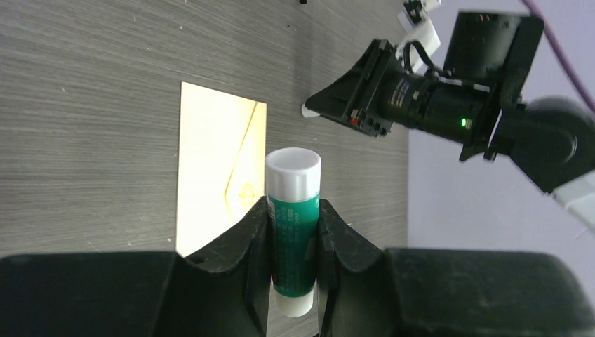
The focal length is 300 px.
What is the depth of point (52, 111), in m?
0.212
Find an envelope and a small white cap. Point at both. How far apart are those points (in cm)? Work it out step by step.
Envelope: at (222, 117), depth ~ 32.1 cm
Small white cap: at (294, 307), depth ~ 12.5 cm
Gap across the image ~ 13.7 cm
Depth gap = 32.1 - 12.5 = 19.6 cm
Total distance = sqrt(gap across the image**2 + depth gap**2) = sqrt(13.7**2 + 19.6**2) = 23.9 cm
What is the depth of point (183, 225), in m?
0.287
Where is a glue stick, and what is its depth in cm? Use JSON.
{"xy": [292, 163], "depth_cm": 10.3}
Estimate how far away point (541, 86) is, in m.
0.598
